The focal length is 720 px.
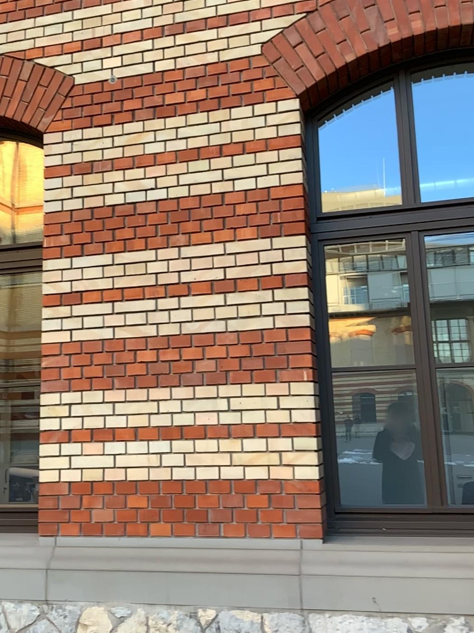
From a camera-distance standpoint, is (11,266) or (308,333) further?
(11,266)

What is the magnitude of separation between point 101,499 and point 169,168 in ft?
6.14

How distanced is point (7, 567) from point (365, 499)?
195 centimetres

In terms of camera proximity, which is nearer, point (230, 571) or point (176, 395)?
point (230, 571)

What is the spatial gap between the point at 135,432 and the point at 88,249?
1.08m

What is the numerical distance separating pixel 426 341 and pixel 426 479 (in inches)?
28.2

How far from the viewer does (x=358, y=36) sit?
12.8 ft

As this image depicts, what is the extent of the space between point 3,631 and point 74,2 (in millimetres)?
3700

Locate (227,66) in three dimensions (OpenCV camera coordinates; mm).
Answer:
(-57, -1428, 4059)

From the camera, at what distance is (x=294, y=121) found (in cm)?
391

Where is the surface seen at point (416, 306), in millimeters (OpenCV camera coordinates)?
(961, -52, 3897)

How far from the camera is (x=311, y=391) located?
12.3 feet

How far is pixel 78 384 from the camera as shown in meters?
4.01

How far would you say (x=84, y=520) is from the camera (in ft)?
12.8

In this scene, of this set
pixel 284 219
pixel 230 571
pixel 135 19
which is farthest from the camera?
pixel 135 19

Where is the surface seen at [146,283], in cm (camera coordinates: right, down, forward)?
(-51, -19, 400)

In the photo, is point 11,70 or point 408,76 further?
point 11,70

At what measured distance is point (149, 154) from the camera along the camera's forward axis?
4.10 m

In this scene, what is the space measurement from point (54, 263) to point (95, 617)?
6.33 feet

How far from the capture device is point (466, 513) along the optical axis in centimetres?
371

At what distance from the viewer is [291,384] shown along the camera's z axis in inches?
148

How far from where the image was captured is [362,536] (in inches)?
142

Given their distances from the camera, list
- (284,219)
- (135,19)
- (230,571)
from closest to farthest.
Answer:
(230,571) → (284,219) → (135,19)
